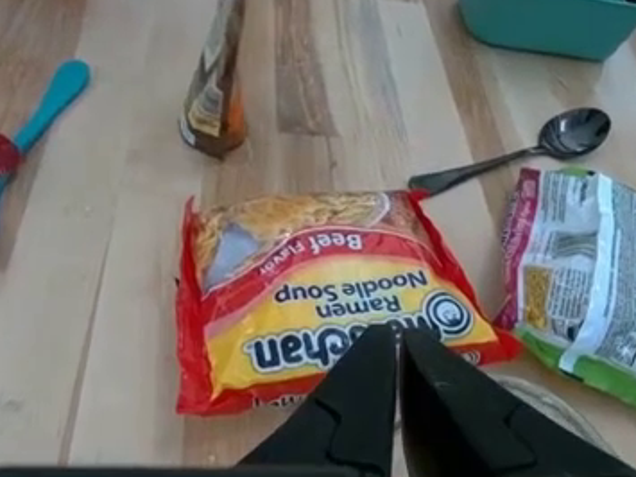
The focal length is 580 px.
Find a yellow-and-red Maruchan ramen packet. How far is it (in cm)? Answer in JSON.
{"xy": [305, 266], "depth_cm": 25.7}
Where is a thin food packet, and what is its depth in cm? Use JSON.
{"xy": [604, 311], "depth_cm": 27.5}
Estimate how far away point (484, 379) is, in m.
0.080
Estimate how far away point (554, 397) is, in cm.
29.1
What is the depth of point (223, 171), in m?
0.340
